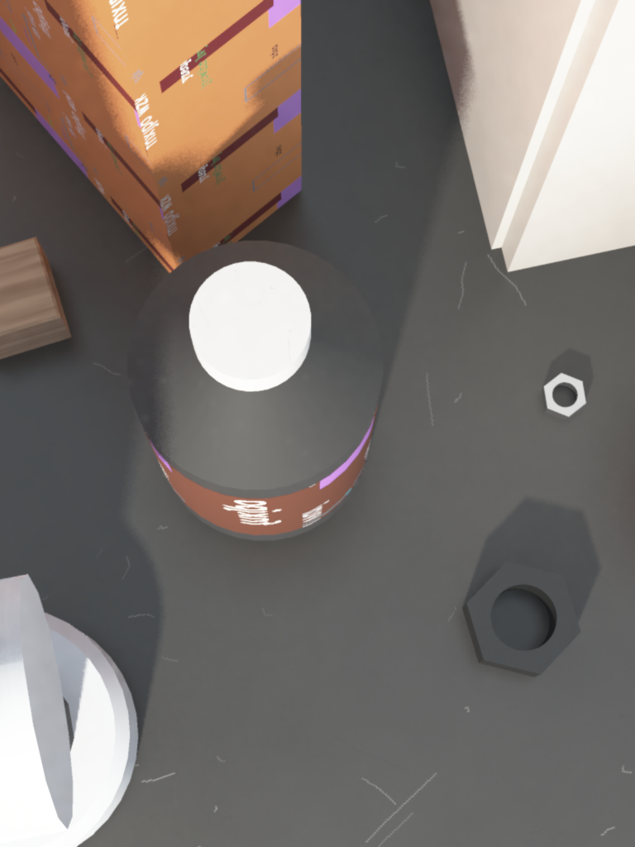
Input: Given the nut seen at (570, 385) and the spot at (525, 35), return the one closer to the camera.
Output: the spot at (525, 35)
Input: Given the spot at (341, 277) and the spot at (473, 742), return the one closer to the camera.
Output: the spot at (341, 277)
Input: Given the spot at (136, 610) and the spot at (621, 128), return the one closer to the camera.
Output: the spot at (621, 128)
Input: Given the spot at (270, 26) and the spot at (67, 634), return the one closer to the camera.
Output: the spot at (270, 26)
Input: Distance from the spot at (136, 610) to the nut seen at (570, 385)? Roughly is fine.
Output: approximately 16 cm
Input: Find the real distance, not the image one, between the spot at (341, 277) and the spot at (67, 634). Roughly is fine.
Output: approximately 14 cm
